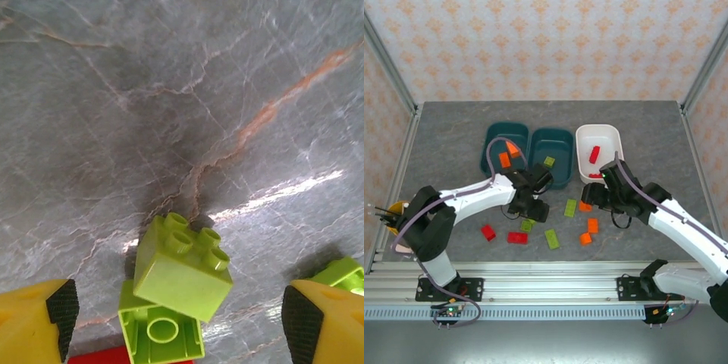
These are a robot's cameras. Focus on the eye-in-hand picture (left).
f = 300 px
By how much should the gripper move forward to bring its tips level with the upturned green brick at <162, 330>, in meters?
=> 0.017 meters
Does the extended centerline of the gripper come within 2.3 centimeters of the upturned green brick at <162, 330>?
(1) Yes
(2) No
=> 2
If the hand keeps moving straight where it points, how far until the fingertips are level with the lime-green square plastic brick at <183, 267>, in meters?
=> 0.011 meters
